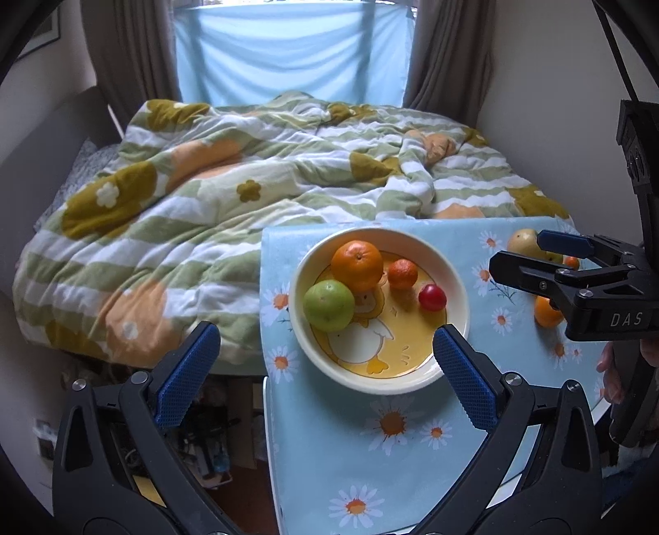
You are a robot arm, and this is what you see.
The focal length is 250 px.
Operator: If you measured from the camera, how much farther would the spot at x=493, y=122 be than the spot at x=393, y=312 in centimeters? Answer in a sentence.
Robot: It's 76.9 cm farther away.
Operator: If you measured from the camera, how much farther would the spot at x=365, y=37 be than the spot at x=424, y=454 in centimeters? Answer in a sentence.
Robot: It's 82.7 cm farther away.
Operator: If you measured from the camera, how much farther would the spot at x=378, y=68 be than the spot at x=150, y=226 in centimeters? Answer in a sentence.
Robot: It's 64.0 cm farther away.
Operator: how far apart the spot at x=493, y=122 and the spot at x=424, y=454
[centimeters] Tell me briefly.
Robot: Looks like 149.6 cm.
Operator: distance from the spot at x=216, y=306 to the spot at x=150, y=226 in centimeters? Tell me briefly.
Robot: Around 30.2 cm, point to point.
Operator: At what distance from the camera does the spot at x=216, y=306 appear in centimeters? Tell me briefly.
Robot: Looks like 44.9 cm.
